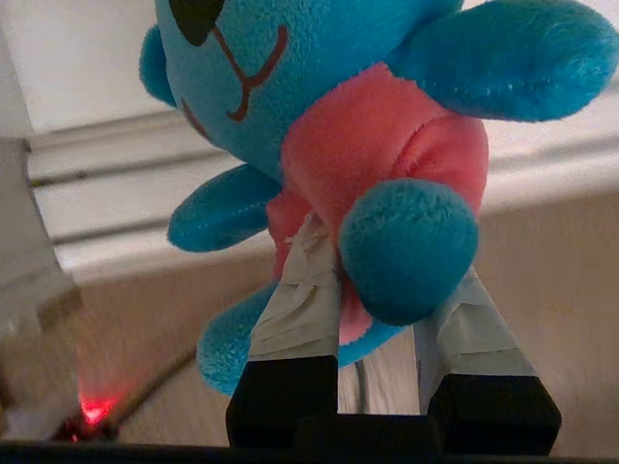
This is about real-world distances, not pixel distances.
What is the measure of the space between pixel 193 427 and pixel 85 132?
0.311m

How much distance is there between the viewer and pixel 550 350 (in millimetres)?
459

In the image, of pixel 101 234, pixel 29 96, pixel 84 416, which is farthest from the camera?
pixel 84 416

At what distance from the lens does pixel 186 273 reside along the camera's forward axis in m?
0.428

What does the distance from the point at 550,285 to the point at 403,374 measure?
7.49 inches

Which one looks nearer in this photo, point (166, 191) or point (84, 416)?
point (166, 191)

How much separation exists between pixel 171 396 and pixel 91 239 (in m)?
0.187

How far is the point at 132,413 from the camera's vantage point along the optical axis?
44.2 cm

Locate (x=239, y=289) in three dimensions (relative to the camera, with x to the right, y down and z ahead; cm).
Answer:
(-7.0, 5.7, 42.9)

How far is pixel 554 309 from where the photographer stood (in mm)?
452

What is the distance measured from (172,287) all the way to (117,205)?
11.1 centimetres

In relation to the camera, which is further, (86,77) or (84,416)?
(84,416)

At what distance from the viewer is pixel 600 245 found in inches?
17.48

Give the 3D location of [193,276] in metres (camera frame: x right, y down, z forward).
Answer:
(-0.116, 0.045, 0.429)

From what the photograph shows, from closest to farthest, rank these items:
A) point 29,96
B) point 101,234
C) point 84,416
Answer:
point 29,96, point 101,234, point 84,416

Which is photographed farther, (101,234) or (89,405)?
(89,405)

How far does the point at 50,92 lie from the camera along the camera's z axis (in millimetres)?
323

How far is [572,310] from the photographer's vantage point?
454mm

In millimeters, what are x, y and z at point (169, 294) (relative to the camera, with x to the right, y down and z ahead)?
(-140, 62, 430)

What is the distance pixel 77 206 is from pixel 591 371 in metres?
0.557

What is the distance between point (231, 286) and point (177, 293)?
0.178 ft

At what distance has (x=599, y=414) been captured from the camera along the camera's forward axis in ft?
1.557

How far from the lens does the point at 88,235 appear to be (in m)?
0.364
